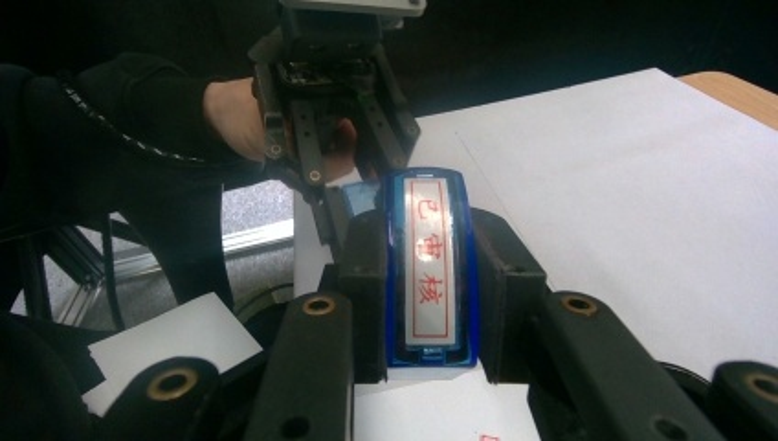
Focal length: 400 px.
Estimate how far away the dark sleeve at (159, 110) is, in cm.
28.8
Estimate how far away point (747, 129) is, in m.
0.411
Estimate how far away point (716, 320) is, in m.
0.266
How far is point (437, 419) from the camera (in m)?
0.243
